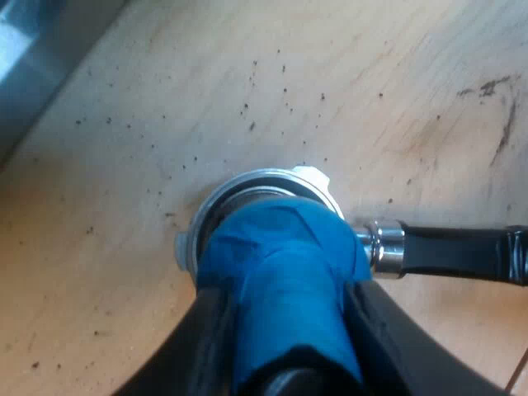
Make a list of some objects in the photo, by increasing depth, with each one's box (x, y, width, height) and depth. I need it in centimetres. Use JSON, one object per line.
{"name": "silver metal machine", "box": [0, 0, 127, 165], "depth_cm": 16.0}
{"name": "metal portafilter", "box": [176, 166, 352, 119], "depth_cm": 21.1}

